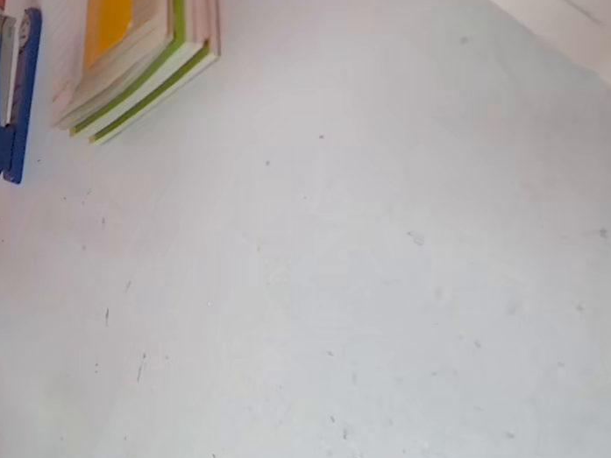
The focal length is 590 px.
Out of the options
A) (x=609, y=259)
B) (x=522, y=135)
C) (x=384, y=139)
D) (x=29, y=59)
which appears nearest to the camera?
(x=609, y=259)

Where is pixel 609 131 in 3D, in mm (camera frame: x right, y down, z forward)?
(89, -27, 183)

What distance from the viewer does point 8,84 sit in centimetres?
54.2

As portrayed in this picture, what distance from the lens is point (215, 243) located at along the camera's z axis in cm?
31.7

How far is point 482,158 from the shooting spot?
0.692 feet

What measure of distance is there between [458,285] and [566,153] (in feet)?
0.176

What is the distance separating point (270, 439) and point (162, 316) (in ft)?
0.366

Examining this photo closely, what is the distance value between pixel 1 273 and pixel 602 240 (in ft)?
1.802

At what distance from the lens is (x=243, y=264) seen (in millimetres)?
299

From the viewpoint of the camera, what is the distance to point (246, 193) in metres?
0.301

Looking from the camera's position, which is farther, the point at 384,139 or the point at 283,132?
the point at 283,132

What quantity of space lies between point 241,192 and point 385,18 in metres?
0.107

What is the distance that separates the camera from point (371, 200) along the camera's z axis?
0.244 meters

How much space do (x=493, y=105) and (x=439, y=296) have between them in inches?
2.56

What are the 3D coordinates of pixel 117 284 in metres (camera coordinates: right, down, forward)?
(-0.128, 0.035, 0.389)

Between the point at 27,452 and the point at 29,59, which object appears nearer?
the point at 27,452

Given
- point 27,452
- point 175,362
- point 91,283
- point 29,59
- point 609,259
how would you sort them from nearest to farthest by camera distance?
point 609,259
point 175,362
point 91,283
point 27,452
point 29,59

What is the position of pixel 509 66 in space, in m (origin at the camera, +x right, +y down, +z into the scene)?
(0.068, -0.051, 0.207)

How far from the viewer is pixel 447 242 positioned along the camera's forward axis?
8.54 inches

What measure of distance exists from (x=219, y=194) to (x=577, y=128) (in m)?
0.184

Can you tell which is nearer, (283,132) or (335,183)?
(335,183)

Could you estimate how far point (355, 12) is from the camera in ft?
0.857

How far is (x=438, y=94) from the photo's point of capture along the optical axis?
227 mm
